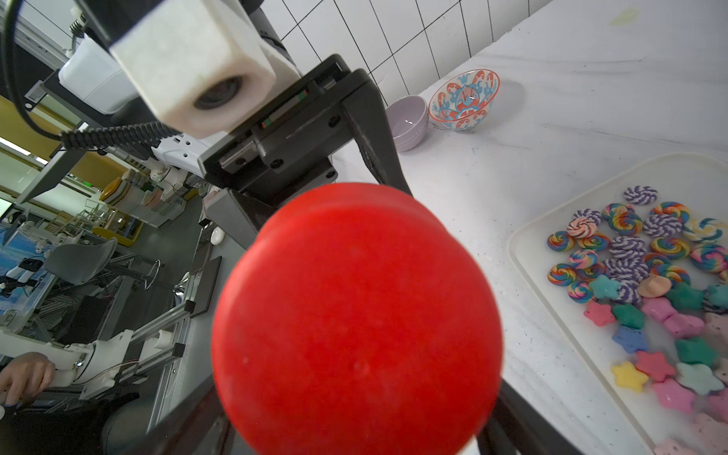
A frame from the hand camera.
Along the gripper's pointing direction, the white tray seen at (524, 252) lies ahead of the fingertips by 9 in.
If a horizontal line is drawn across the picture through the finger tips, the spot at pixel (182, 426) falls below it.
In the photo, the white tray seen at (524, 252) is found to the right of the gripper.
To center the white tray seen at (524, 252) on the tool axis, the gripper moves 9 in right and 4 in down.
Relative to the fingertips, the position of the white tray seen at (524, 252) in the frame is higher.
